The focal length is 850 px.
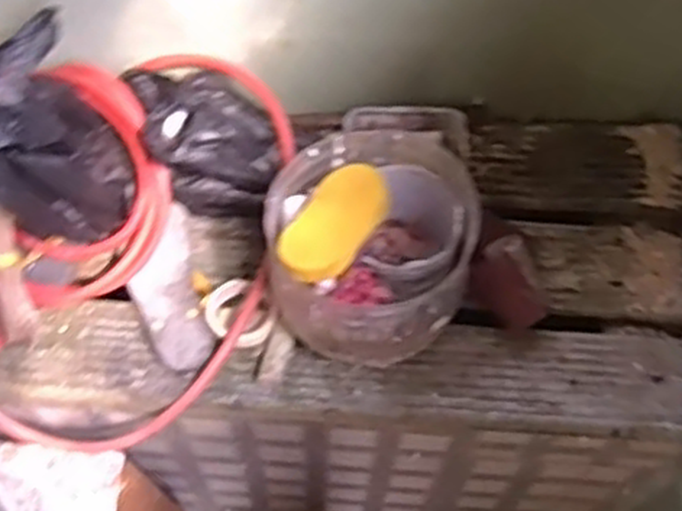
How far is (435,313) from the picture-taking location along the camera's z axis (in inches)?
39.93

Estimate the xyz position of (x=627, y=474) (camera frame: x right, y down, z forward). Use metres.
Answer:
(0.418, 0.321, 1.232)

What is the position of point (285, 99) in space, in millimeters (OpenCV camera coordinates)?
(-81, -223, 1252)

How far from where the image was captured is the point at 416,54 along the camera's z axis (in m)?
1.212

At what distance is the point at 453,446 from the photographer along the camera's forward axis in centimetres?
115.0

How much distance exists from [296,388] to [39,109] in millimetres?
468

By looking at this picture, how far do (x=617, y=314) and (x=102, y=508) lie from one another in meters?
0.742

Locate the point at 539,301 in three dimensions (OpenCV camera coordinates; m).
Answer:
(0.248, 0.060, 1.072)

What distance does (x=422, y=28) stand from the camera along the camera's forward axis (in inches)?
46.39

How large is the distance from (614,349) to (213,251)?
1.858 feet

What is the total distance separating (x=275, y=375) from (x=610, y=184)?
0.559 m

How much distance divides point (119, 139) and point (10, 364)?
0.339 m

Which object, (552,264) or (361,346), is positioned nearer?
(361,346)

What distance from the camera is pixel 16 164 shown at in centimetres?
99.9

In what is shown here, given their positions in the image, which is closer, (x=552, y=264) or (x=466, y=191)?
(x=466, y=191)

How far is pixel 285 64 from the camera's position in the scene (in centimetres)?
119.8

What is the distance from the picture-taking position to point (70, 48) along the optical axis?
3.882 feet

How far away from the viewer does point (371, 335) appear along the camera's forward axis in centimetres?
101.0

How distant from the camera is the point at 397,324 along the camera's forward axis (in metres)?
0.988

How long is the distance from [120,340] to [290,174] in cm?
33.2
